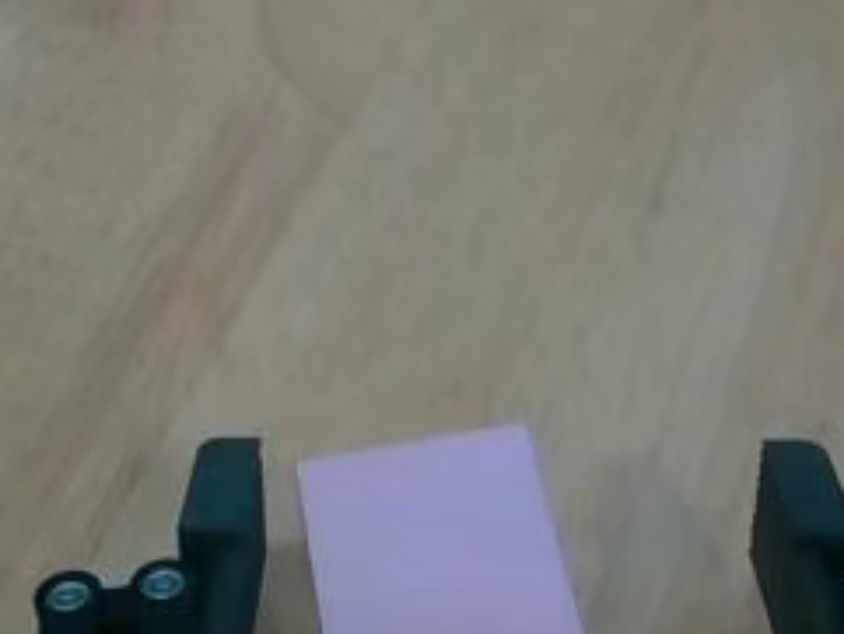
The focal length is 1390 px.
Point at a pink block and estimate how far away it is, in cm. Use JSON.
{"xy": [443, 583], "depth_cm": 16.2}
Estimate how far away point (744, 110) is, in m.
0.251
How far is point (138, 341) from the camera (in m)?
0.216
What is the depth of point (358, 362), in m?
0.215
